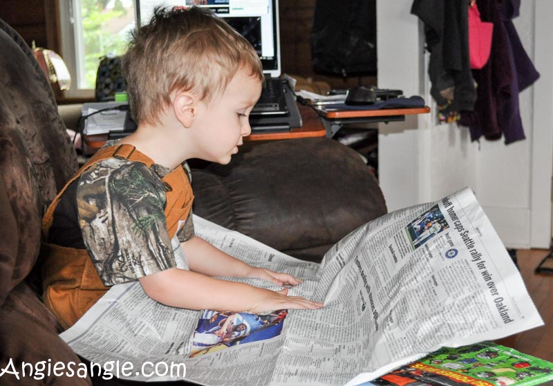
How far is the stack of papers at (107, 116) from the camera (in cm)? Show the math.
Opposite edges: (81, 115), (126, 115)
Real size ≈ 11.5 cm
Apparent size = 126 - 81 = 45 px
Focal length ≈ 630 px
Distance from the camera = focal length · real size / apparent size = 630 · 11.5 / 45 = 161.0 cm
